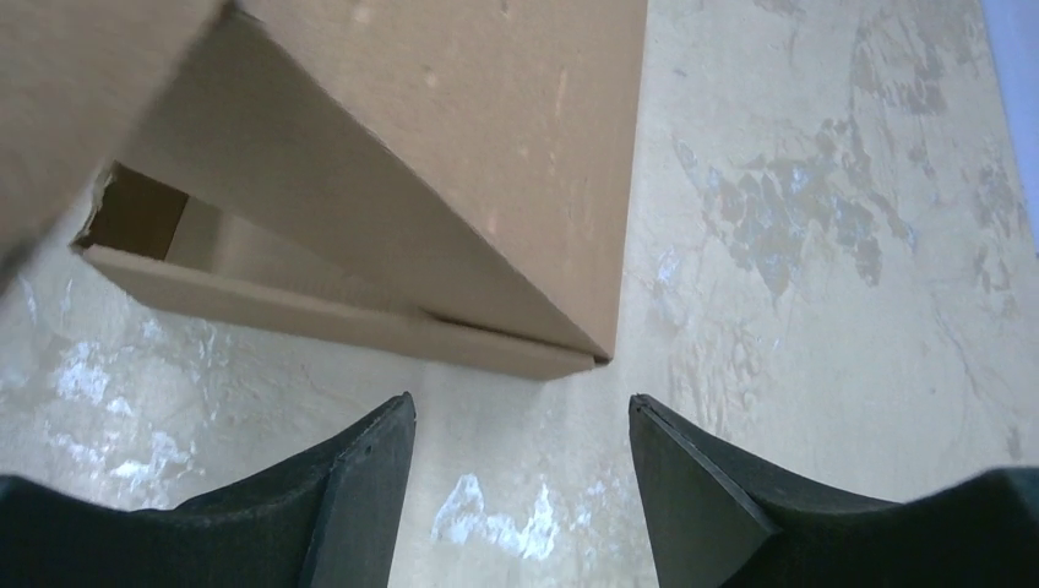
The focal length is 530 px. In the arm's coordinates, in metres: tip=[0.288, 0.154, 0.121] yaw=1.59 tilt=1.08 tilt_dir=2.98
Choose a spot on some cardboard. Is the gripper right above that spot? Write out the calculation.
Cardboard: pixel (157, 221)
Where the gripper would land: (448, 410)
Gap right in the picture ≈ -0.126 m
Gap up in the picture ≈ 0.072 m
Picture right, in the arm's axes = (cos(yaw), sin(yaw)) = (cos(1.59), sin(1.59)) = (-0.019, 1.000)
Picture up, in the arm's axes = (-sin(yaw), cos(yaw)) = (-1.000, -0.019)
Move = gap right × picture right + gap up × picture up = -0.126 × (-0.019, 1.000) + 0.072 × (-1.000, -0.019) = (-0.070, -0.127) m
Goal = tip + move = (0.288, 0.154) + (-0.070, -0.127) = (0.218, 0.027) m
Length of the move = √((-0.070)² + (-0.127)²) = 0.145 m
Lined up (within 0.02 m)? 0.145 ≥ 0.02, so no
